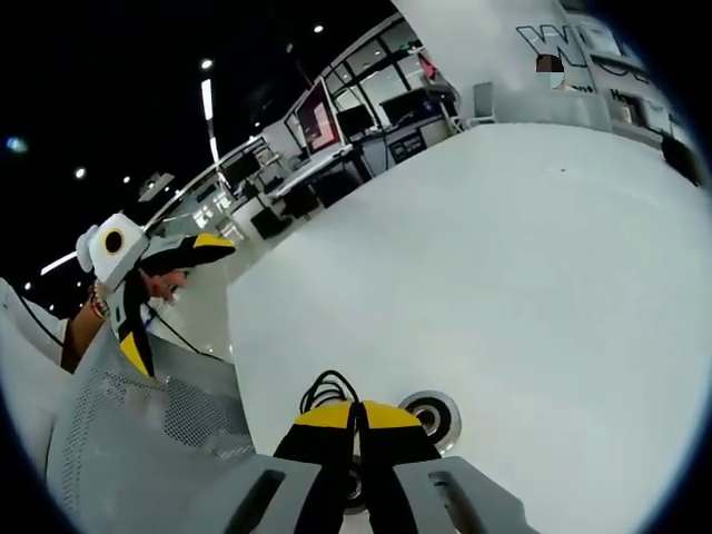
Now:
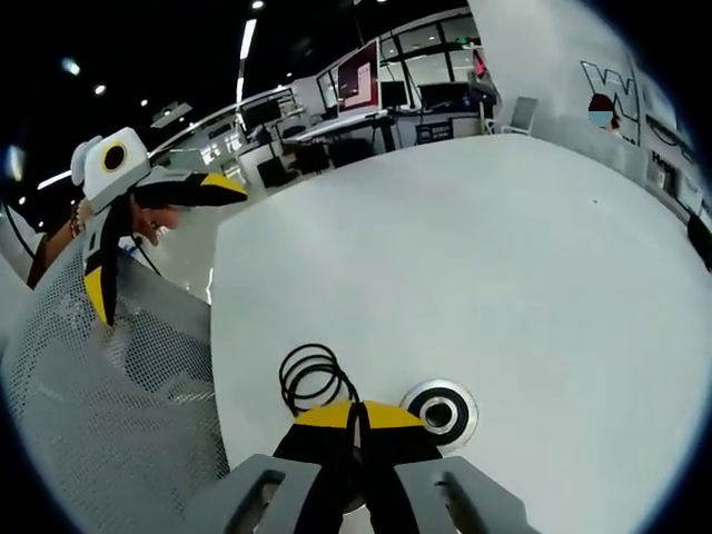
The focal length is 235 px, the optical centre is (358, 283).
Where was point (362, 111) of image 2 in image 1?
[329, 151]
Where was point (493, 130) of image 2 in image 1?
[461, 127]
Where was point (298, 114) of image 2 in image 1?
[276, 160]
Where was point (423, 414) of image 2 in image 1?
[415, 417]
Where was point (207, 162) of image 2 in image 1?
[202, 225]
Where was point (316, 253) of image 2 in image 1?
[314, 300]
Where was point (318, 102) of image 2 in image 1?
[292, 145]
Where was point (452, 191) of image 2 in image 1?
[425, 209]
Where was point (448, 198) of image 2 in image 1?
[423, 217]
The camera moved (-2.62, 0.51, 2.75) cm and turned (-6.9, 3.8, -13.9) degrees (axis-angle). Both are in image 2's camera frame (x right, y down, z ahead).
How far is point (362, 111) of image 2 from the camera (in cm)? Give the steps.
Same point in image 1: (329, 151)
Lens distortion: too large to triangulate
Depth ≈ 55.8 cm
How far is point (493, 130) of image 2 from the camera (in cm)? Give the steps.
Same point in image 1: (461, 127)
Lens distortion: too large to triangulate
Depth ≈ 152.2 cm
